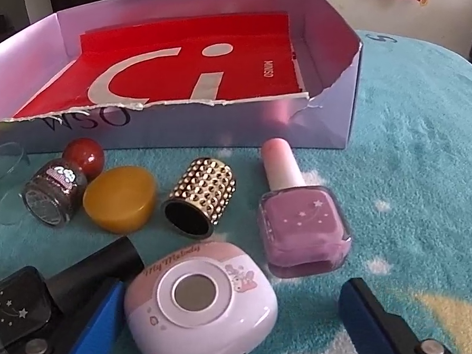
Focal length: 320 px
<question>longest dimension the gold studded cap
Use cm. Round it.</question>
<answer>4</answer>
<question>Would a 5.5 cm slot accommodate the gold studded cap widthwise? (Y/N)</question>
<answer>Y.</answer>
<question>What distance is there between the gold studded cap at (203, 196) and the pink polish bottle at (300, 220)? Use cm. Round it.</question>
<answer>4</answer>
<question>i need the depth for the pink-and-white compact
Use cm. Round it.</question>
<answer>10</answer>
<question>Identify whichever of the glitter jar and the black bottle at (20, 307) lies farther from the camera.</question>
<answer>glitter jar</answer>
